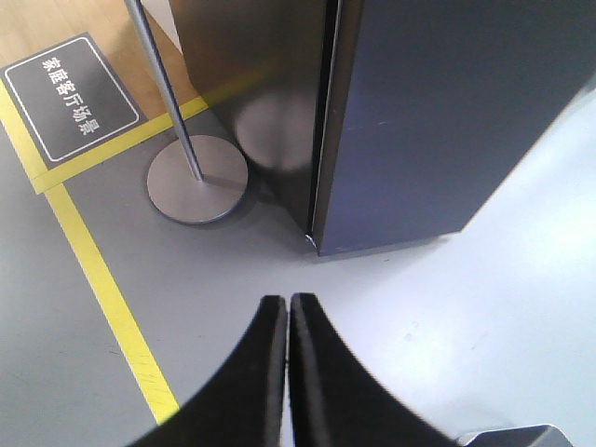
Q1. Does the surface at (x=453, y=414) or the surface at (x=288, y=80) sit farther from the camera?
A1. surface at (x=453, y=414)

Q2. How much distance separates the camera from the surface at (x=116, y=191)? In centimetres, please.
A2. 124

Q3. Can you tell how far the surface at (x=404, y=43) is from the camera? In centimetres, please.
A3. 54

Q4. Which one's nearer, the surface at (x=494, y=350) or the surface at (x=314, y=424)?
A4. surface at (x=314, y=424)

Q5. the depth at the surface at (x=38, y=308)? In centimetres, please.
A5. 112

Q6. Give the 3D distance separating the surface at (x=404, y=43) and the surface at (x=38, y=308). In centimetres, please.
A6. 104

